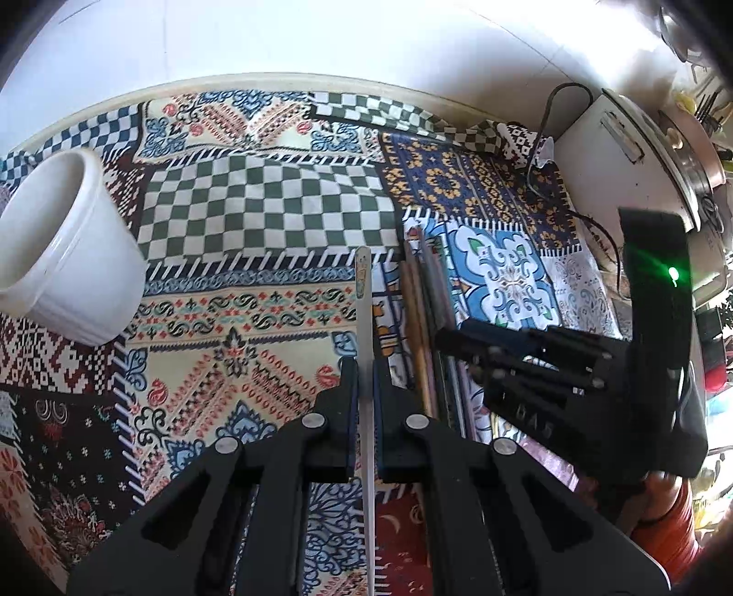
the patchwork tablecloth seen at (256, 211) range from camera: 18.7 centimeters
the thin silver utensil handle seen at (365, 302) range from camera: 10.6 centimeters
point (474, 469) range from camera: 6.2 centimeters
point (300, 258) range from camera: 18.6 centimeters
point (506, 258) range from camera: 25.0 centimeters
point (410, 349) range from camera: 18.8 centimeters
